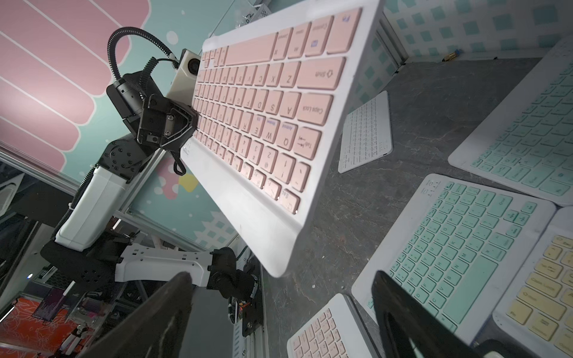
lateral correction for the pink-keyed keypad seen at (267,80): 1.2 cm left
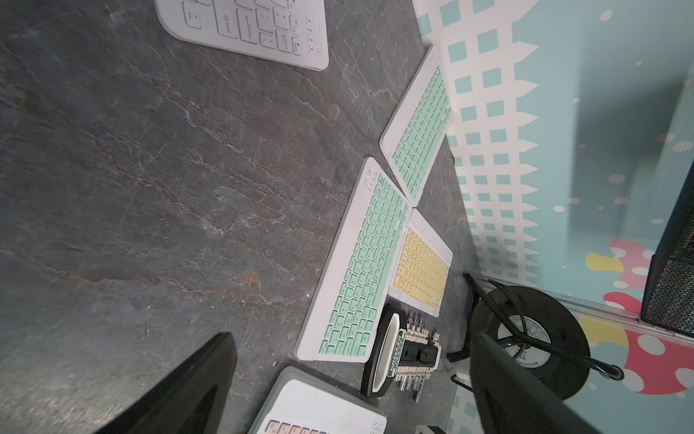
lateral correction for the yellow keypad: 14.5 cm right
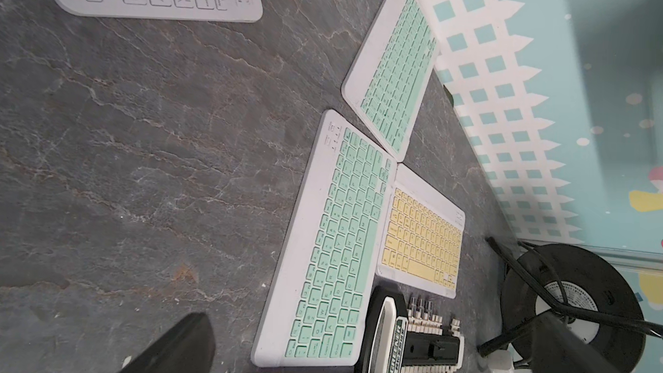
lateral correction for the yellow keypad: 8.4 cm right
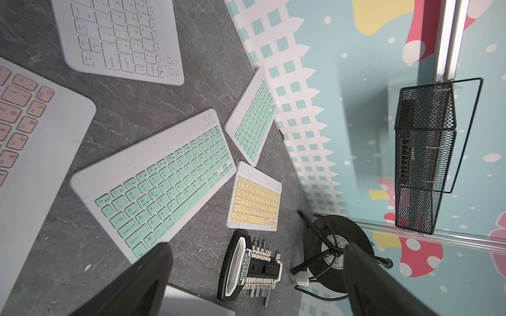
lateral correction for the yellow keypad: 0.2 cm right
